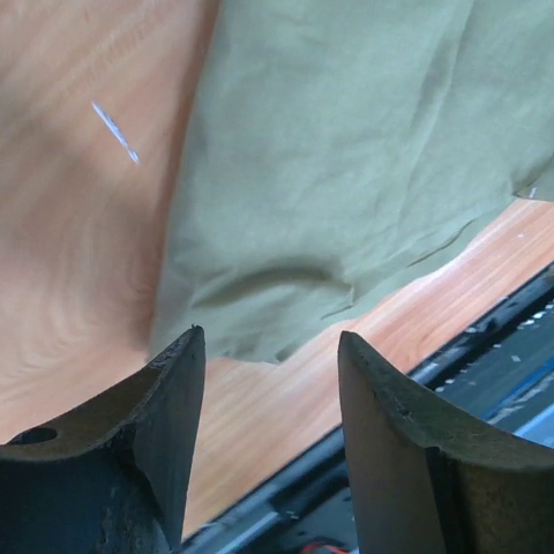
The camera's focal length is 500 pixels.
The olive cloth at (394, 112) is on the left or the right of the end effector? Answer: right
How far in the gripper's pointing direction does the olive cloth at (394, 112) lie beyond the fingertips? (in inches) Leave out the unit. Answer: 3.6
